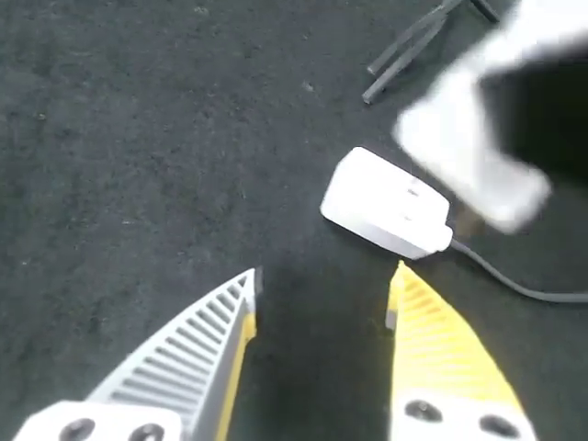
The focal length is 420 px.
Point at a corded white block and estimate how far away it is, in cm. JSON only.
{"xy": [386, 203], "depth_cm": 17.0}
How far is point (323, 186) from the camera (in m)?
0.190
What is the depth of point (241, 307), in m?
0.107
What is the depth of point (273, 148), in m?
0.190
